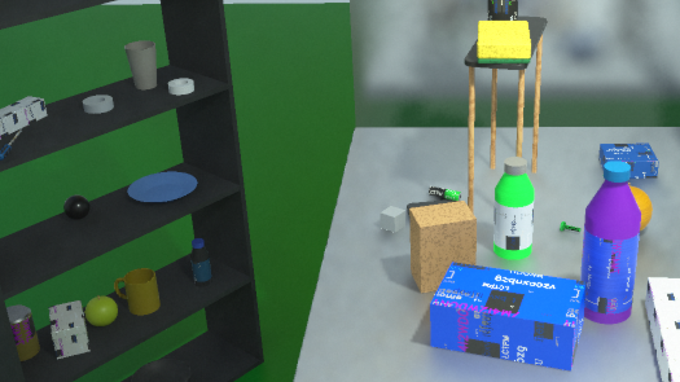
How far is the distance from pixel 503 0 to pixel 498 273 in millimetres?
410

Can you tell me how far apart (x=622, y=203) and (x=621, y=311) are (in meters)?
0.14

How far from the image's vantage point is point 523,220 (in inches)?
47.12

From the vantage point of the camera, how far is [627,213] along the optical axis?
1018 millimetres

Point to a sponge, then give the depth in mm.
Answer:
(504, 42), 1177 mm

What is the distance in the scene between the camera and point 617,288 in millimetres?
1056

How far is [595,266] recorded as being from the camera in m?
1.05

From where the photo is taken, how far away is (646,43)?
64.39 inches

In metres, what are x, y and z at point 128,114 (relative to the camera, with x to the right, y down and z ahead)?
(-0.451, -0.165, 2.011)

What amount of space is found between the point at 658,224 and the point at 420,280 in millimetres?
383

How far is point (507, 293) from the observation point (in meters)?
1.04

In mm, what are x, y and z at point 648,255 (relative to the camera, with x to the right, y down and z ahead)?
(418, 88, 1210)

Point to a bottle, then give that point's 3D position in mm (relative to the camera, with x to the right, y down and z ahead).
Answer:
[610, 247], at (312, 66, 1032)

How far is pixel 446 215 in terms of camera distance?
1142mm

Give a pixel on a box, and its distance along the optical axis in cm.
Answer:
(632,156), 142.1 cm

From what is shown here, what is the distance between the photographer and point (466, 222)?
1130 millimetres
